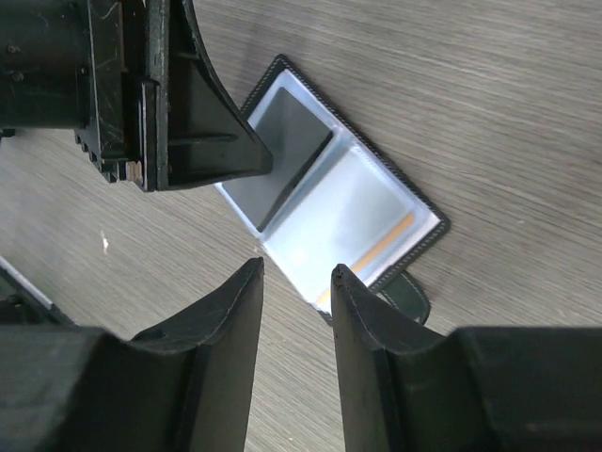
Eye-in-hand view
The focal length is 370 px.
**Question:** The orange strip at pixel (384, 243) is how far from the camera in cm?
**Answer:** In this image, the depth of the orange strip at pixel (384, 243) is roughly 21.9 centimeters.

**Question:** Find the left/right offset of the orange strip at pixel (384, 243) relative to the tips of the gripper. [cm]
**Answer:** In the left-right direction, the orange strip at pixel (384, 243) is displaced from the claw by 5.1 centimeters right.

